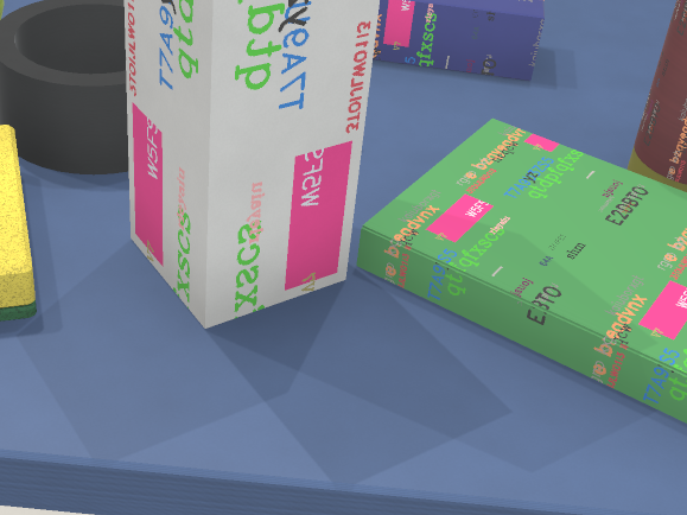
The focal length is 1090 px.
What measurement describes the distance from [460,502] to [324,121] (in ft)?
0.485

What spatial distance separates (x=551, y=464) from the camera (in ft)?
1.313

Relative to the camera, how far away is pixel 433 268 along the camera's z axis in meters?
0.459

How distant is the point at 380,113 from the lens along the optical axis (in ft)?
1.946

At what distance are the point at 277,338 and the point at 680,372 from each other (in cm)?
15.5

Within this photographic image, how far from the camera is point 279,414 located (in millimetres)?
406

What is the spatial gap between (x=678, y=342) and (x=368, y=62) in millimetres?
161

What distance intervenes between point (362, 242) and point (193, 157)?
0.333 ft

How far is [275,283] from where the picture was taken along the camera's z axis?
1.471ft

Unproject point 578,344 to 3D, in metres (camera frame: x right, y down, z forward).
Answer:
(0.092, 0.034, 0.435)

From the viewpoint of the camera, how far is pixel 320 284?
0.465 metres

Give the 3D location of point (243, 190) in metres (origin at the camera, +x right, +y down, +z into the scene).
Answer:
(-0.037, -0.025, 0.409)

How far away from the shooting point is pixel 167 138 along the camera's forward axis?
416mm

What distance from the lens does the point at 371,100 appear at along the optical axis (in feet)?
1.981

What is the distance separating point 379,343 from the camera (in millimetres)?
444

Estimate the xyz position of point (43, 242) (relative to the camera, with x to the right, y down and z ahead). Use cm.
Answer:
(-13.2, -0.6, 47.5)
